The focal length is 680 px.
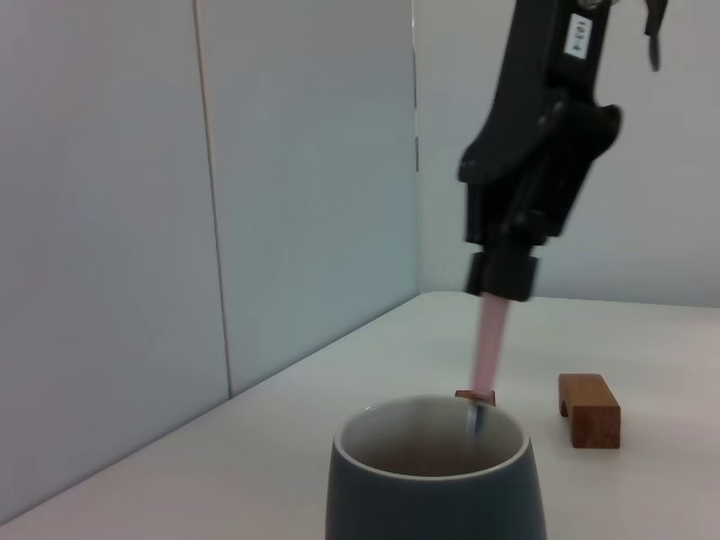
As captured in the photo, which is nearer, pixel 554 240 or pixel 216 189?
pixel 216 189

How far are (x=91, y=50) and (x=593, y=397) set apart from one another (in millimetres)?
402

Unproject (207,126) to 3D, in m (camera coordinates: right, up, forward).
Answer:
(-0.115, 0.117, 0.549)

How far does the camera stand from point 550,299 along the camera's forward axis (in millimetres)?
838

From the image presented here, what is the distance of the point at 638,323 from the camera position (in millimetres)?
716

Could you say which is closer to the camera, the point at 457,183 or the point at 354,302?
the point at 354,302

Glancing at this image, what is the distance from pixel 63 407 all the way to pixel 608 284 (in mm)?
627

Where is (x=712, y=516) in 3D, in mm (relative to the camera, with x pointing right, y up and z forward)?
(190, -129, 364)

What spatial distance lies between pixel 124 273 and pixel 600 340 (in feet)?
1.469

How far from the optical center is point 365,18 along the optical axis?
0.761m

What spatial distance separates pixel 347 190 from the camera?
2.437 feet

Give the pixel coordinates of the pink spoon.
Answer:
(489, 343)

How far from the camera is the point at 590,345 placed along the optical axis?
0.657m

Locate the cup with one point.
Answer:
[433, 483]

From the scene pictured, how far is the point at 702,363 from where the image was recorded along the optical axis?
588 millimetres

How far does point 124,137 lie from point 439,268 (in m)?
0.532

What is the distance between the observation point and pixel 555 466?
43.1cm

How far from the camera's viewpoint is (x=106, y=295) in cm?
46.7

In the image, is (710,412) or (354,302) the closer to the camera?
(710,412)
